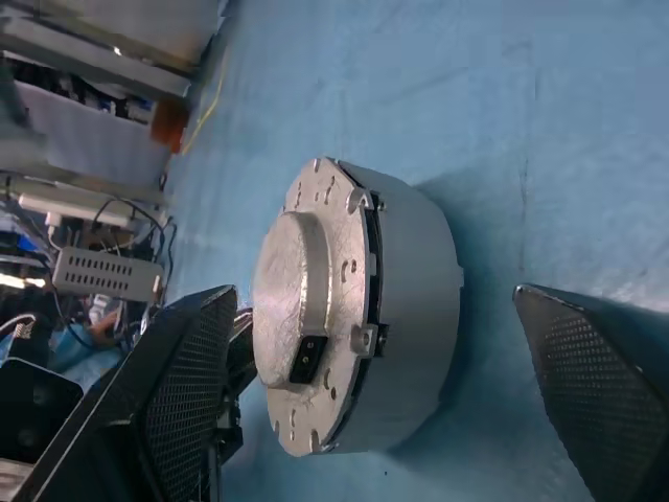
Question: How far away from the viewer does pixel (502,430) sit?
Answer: 4.0 inches

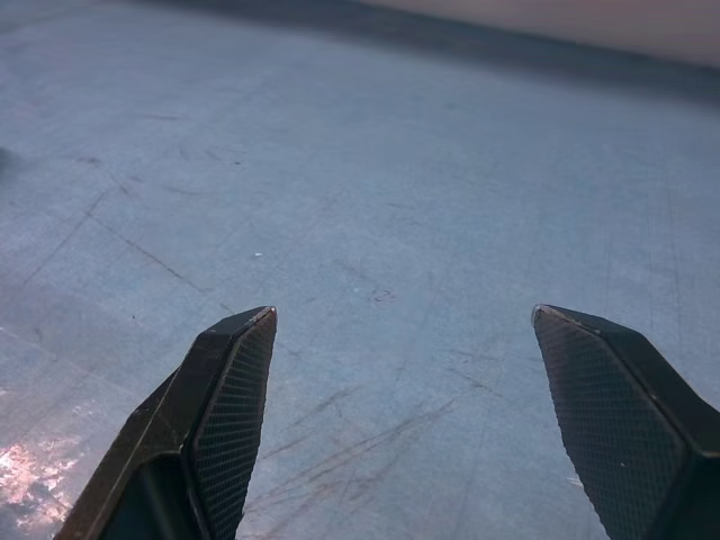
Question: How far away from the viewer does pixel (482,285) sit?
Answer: 8.2 inches

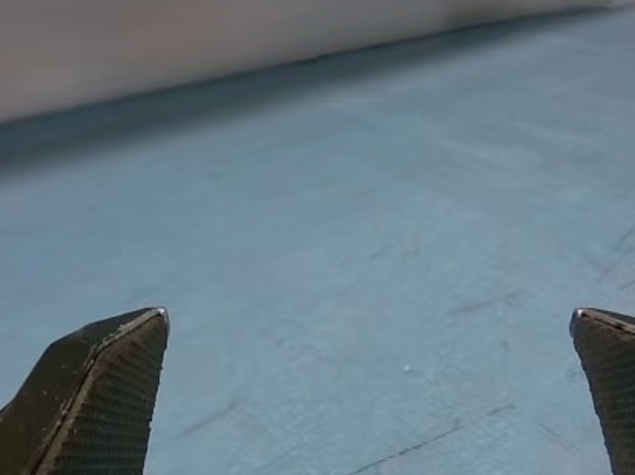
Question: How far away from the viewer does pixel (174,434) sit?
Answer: 7.9 inches

